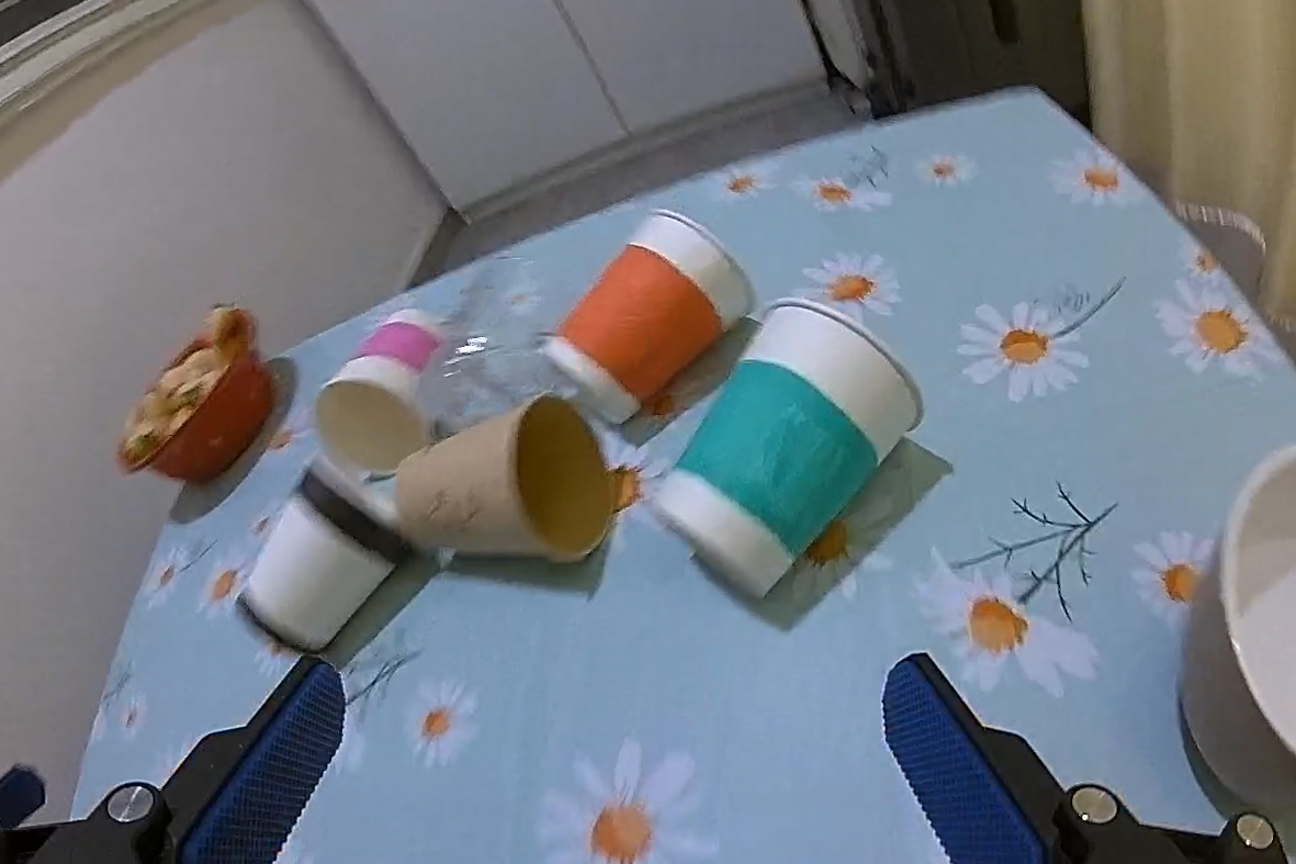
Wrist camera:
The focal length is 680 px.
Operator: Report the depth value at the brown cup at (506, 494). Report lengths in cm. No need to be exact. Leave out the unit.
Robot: 26
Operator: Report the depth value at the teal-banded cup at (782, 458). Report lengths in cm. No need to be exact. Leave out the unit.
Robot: 22
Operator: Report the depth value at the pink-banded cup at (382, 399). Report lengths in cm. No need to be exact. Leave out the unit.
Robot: 36
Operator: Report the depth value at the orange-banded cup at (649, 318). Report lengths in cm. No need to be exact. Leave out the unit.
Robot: 30
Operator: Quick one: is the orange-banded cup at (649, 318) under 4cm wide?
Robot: nope
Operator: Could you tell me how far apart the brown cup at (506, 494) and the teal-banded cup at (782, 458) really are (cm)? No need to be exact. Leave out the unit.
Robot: 11
